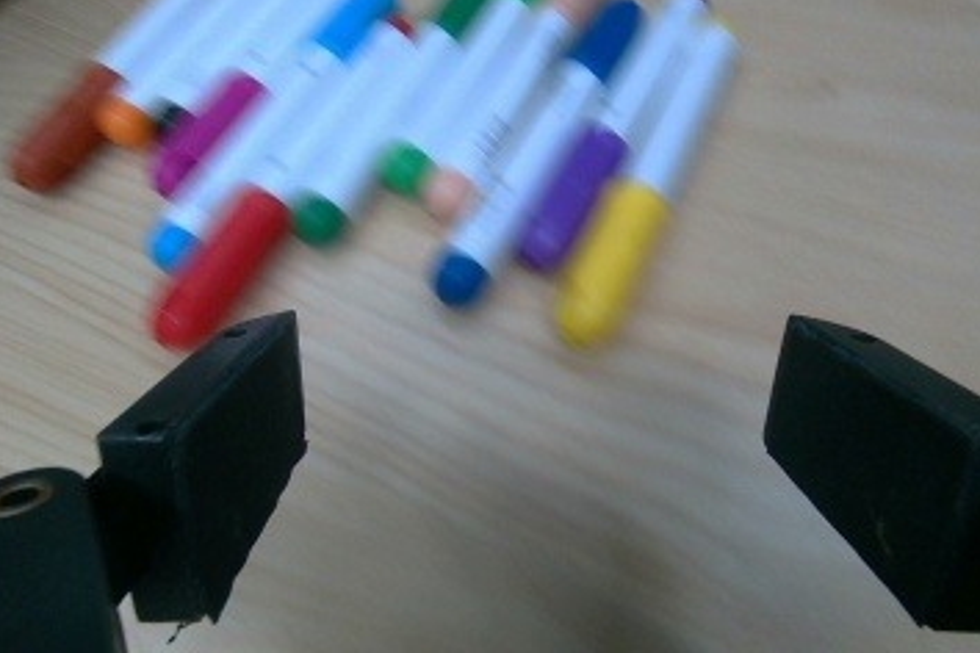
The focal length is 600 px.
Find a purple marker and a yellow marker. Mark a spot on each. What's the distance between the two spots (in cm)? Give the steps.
Purple marker: pixel (591, 161), depth ≈ 16.4 cm
Yellow marker: pixel (615, 244), depth ≈ 14.8 cm
Difference across the image ≈ 2.5 cm
Depth difference = 16.4 − 14.8 = 1.6 cm
Straight-line distance = √(difference across the image² + depth difference²) = √(2.5² + 1.6²) = 3.0 cm
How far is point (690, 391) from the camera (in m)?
0.145
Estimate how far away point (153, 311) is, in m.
0.147
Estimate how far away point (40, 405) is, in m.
0.149
